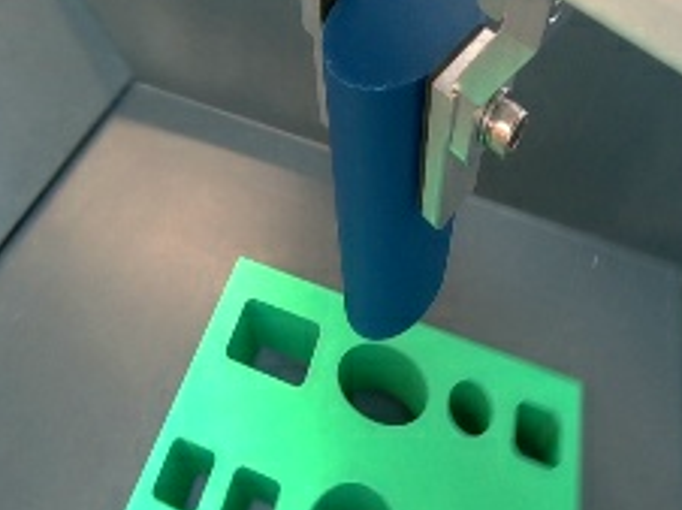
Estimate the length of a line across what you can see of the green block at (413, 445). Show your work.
Actual size ≈ 23.8 cm
Endpoints: (155, 445), (577, 445)
Apparent size = 577 − 155 = 422 px
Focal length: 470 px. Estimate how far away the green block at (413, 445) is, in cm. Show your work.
Depth = focal length × actual size ÷ apparent size = 470 × 23.8 ÷ 422 = 26.5 cm
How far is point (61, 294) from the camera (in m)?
0.36
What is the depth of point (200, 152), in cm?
43.6
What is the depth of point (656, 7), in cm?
6.4
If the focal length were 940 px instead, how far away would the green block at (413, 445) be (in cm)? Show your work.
Depth = focal length × actual size ÷ apparent size = 940 × 23.8 ÷ 422 = 53.0 cm
